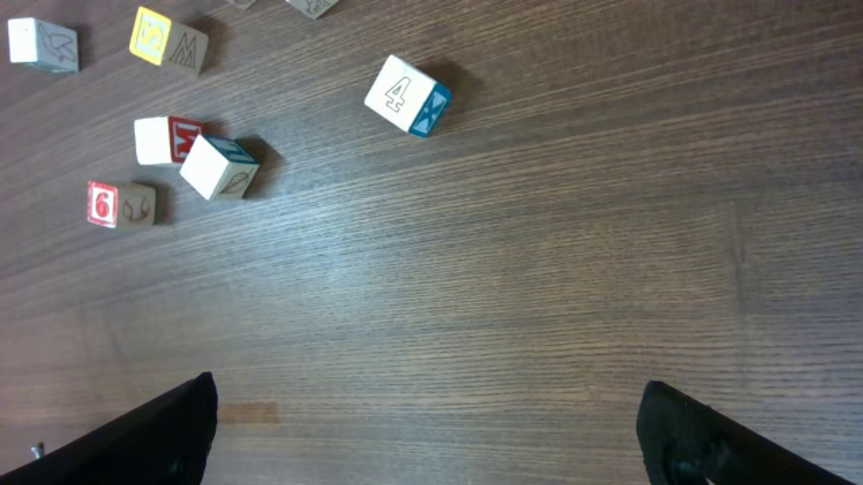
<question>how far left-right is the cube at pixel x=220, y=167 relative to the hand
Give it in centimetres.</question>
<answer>12.9 cm left</answer>
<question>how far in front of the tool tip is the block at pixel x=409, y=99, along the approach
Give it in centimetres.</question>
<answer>16.5 cm</answer>
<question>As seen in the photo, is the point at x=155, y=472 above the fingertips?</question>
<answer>no</answer>
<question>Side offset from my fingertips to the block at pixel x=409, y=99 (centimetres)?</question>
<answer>1.0 cm left</answer>
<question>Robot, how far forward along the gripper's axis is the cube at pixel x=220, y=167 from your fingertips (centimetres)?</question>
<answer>19.1 cm</answer>
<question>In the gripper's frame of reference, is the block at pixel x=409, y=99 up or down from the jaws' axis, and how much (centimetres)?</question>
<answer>4.4 cm up</answer>
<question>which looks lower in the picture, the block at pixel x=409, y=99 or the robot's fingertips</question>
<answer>the robot's fingertips</answer>
